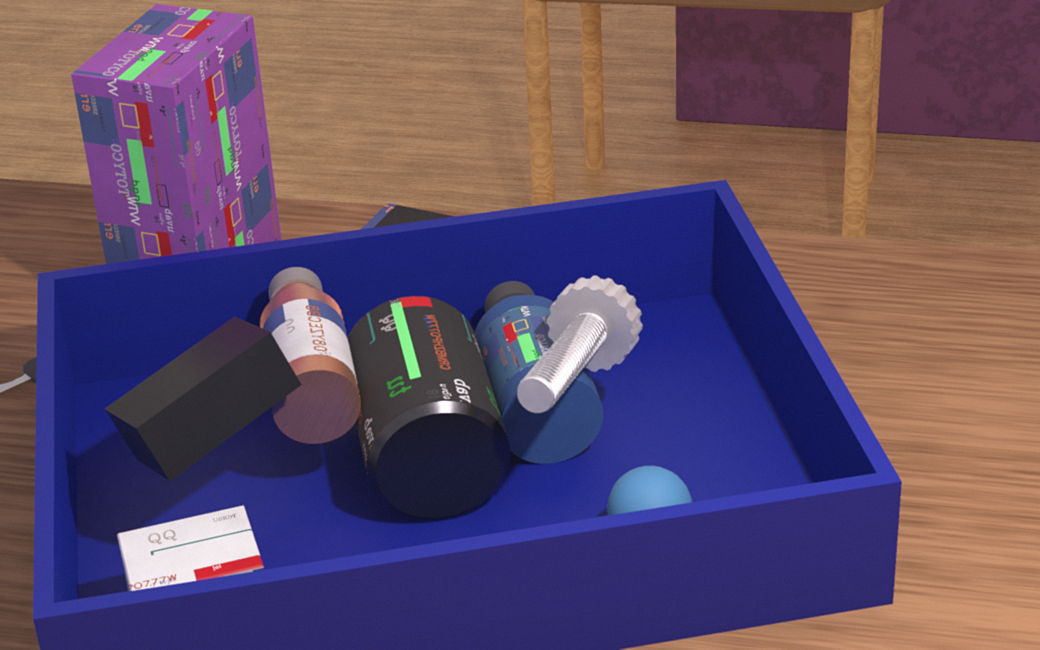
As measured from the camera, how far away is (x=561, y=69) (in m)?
3.174

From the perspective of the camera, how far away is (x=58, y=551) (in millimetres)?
956

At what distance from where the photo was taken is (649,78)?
123.37 inches

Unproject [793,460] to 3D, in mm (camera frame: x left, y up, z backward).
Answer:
(-146, -72, -1084)

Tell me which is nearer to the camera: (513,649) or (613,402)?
(513,649)

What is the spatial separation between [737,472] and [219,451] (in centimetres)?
28.2

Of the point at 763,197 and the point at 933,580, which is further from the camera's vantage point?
the point at 763,197

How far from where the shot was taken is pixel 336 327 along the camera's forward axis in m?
1.082

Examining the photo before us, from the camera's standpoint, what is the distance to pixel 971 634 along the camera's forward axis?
968 mm

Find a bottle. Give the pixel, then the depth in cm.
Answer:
[511, 358], 108.6 cm

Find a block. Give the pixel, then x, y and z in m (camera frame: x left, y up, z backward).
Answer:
(203,397), at (0.155, -0.036, -0.996)

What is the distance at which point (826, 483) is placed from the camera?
0.949m

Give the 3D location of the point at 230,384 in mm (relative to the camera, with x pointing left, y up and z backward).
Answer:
(143, -29, -1002)

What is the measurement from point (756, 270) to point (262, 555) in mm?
312

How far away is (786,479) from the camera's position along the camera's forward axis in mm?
1070

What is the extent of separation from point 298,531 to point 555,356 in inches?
6.53

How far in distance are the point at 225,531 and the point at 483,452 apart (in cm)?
13.9

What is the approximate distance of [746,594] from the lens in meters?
0.967

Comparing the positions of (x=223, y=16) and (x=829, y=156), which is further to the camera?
(x=829, y=156)
